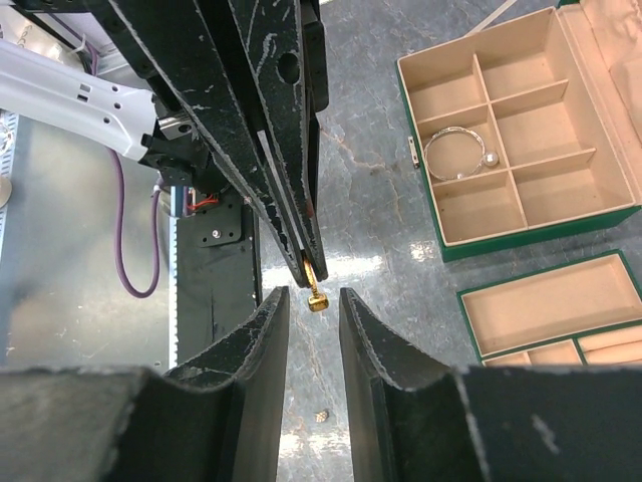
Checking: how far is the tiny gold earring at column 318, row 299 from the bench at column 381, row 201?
33.9 cm.

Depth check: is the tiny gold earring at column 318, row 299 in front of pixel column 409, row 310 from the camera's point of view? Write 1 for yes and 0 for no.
1

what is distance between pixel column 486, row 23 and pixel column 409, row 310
36.1 cm.

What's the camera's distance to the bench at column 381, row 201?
47.1 cm.

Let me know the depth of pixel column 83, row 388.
3.3 cm.

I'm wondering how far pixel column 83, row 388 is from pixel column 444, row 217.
43.8 cm.

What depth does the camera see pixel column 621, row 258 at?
36.5 cm.

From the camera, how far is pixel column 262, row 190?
13.8 cm.

